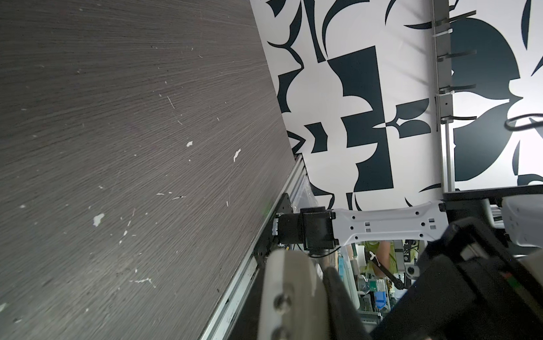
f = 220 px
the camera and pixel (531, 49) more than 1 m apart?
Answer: nope
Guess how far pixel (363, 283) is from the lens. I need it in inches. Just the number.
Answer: 35.8
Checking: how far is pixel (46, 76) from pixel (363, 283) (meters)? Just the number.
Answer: 1.044
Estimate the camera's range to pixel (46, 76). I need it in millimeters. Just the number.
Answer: 201
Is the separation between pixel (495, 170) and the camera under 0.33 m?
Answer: nope
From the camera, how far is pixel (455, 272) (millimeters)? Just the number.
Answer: 94
